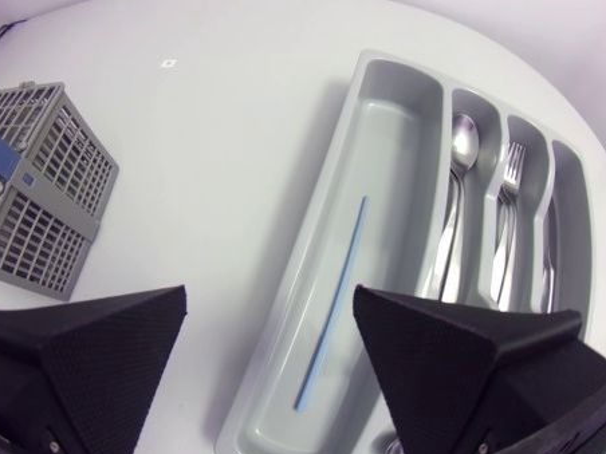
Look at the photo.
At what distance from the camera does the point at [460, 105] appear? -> around 255 mm
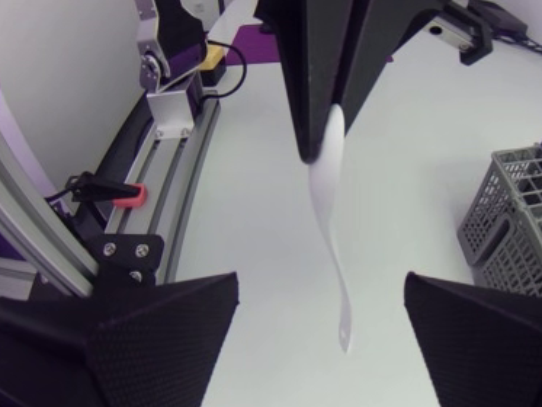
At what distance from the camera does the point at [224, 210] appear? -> around 386 mm
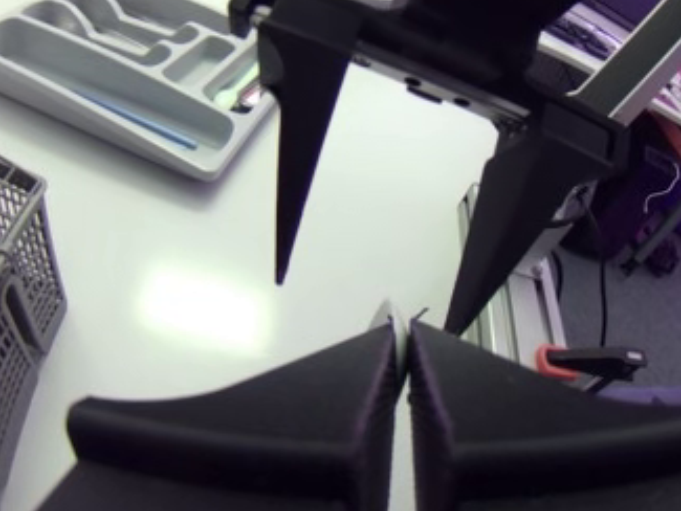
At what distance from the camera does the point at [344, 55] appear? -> around 135 mm
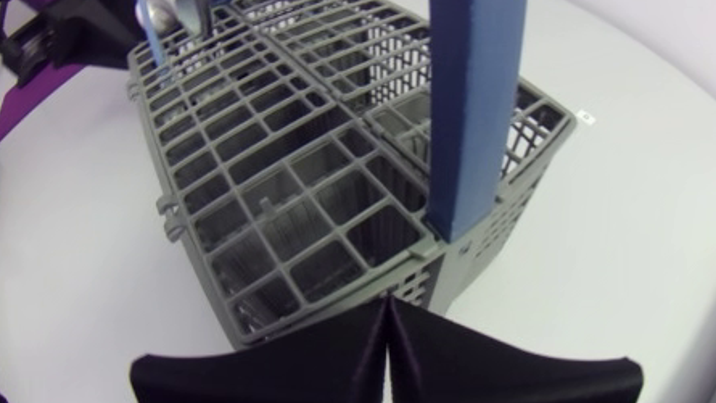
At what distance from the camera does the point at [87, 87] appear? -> around 408 mm
